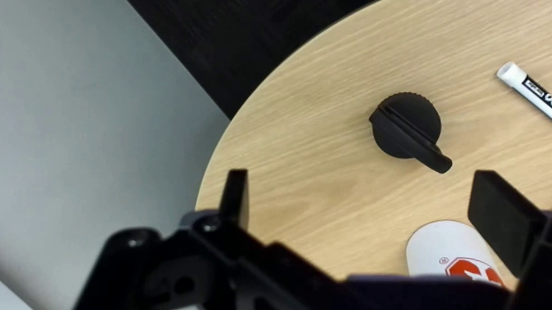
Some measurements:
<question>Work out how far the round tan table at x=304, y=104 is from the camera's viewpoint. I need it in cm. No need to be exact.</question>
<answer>44</answer>
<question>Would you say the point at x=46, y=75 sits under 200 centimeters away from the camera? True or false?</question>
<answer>true</answer>
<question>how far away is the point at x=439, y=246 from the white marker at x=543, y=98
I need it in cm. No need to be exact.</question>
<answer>19</answer>
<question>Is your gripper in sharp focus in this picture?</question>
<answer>No, the gripper looks blurry, while the tabletop is clearer.</answer>
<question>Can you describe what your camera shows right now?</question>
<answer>I see a light wood table with a curved edge, holding a black knob-like object, a white marker and a white item with a red logo. My dark gripper is at the bottom of the view. Beyond the table are a plain grey surface and a very dark area.</answer>
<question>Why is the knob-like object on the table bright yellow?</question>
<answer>It isn't yellow; it's black.</answer>
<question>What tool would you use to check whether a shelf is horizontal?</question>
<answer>A spirit level</answer>
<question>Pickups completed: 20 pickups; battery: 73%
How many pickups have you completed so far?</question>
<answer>20 pickups</answer>
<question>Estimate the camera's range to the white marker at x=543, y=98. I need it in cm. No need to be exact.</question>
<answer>39</answer>
